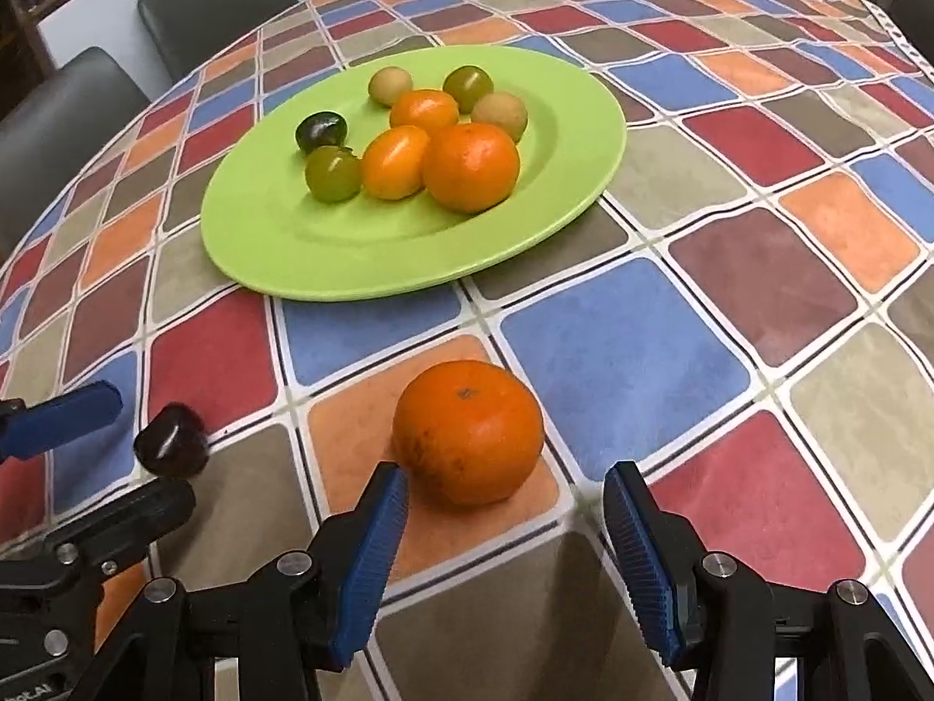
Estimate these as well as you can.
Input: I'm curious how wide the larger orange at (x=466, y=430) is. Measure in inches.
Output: 1.6 inches
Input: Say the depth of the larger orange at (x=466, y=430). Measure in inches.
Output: 4.5 inches
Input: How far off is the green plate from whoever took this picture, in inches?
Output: 7.5 inches
